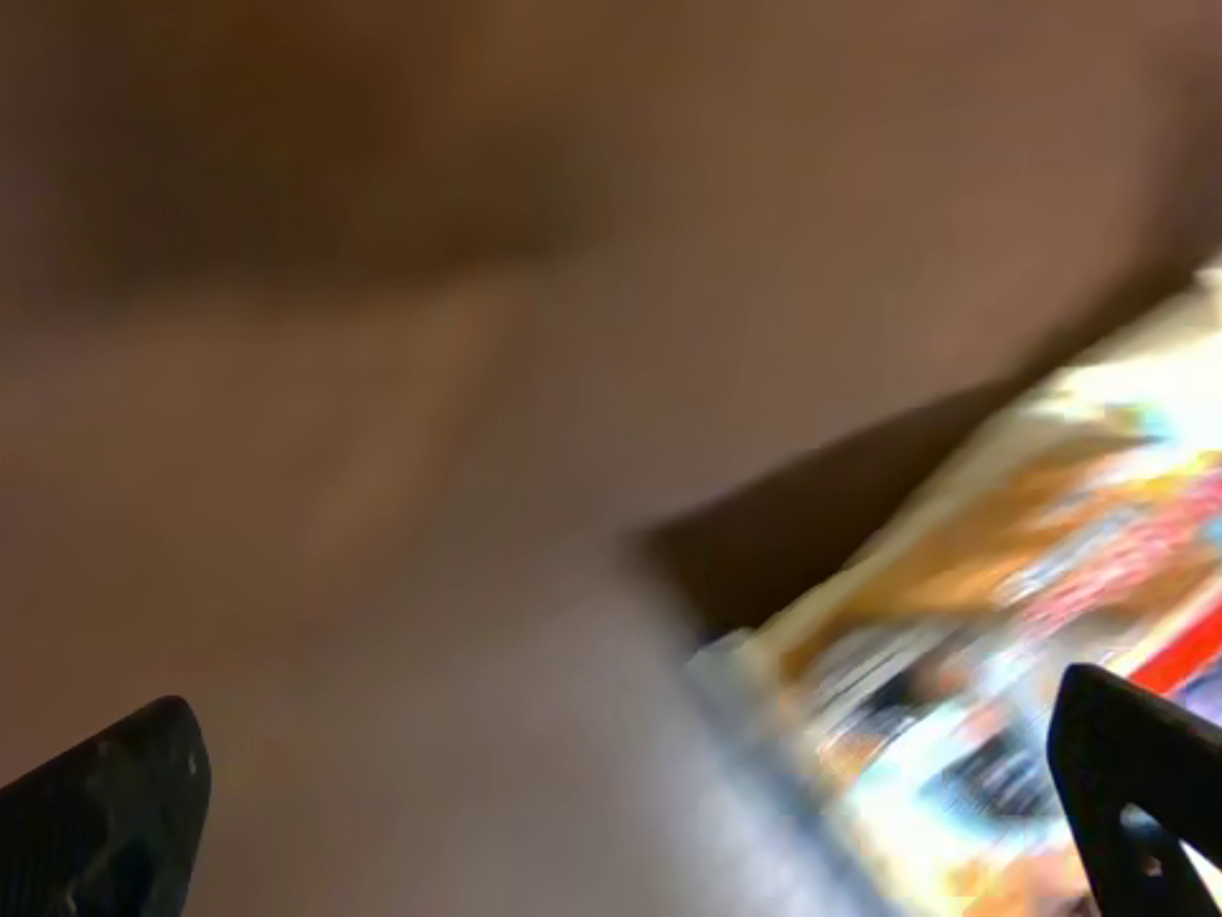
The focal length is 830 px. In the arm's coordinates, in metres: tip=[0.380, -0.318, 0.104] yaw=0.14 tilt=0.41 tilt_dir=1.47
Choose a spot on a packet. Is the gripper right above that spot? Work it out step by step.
Packet: at (1126, 612)
Going straight down, the gripper lands at: (563, 579)
Offset right in the picture ≈ 0.122 m
Offset up in the picture ≈ -0.002 m
Picture right, in the arm's axes = (cos(yaw), sin(yaw)) = (cos(0.14), sin(0.14)) = (0.990, 0.140)
Picture up, in the arm's axes = (-sin(yaw), cos(yaw)) = (-0.140, 0.990)
Move = offset right × picture right + offset up × picture up = 0.122 × (0.990, 0.140) + (-0.002) × (-0.140, 0.990) = (0.121, 0.015) m
New position = tip + move = (0.380, -0.318) + (0.121, 0.015) = (0.501, -0.303) m
Length of the move = √(0.121² + 0.015²) = 0.122 m
Lined up (within 0.02 m)? 0.122 ≥ 0.02, so no
